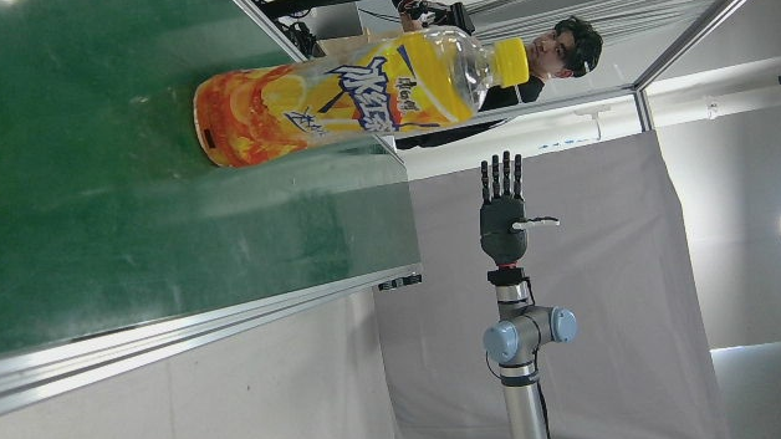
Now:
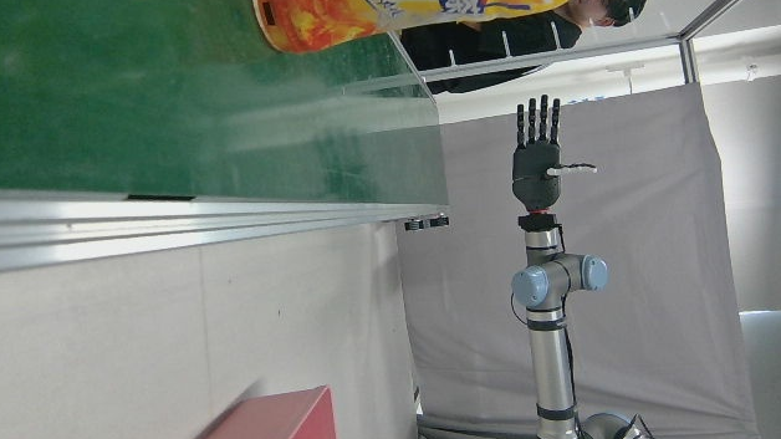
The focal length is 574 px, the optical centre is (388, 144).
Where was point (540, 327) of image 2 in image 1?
[513, 383]
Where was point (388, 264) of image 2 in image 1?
[365, 323]
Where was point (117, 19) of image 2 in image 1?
[63, 187]
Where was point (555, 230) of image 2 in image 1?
[524, 284]
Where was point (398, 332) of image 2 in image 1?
[378, 393]
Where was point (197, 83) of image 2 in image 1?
[138, 221]
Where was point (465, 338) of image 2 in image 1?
[446, 395]
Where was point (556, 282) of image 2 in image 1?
[526, 337]
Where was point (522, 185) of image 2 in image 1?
[490, 240]
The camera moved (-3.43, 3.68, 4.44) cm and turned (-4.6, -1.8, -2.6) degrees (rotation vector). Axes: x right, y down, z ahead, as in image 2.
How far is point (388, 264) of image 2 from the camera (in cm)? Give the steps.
Match in image 1: (365, 323)
Lens distortion: small
Corrected for the turn = (365, 323) rotated by (4.6, 1.8, 2.6) degrees = (376, 273)
Disparity in x = 376 - 388 = -12 px
Pixels from centre = 376 - 388 = -12 px
Depth = (focal length * move right - pixels from centre * move ahead) / disparity = (574 * (-3.43) - (-12) * 4.44) / (-12) = (-1968.82 - (-53.28)) / (-12) = -1915.54 / (-12) = 159.6 cm
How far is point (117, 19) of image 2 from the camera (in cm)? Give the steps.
Match in image 1: (63, 187)
Lens distortion: small
Corrected for the turn = (63, 187) rotated by (4.6, 1.8, 2.6) degrees = (86, 126)
Disparity in y = 126 - 19 = 107 px
Pixels from centre = 126 - 144 = -18 px
Depth = (focal length * move down - pixels from centre * move ahead) / disparity = (574 * 3.68 - (-18) * 4.44) / 107 = (2112.32 - (-79.92)) / 107 = 2192.24 / 107 = 20.5 cm
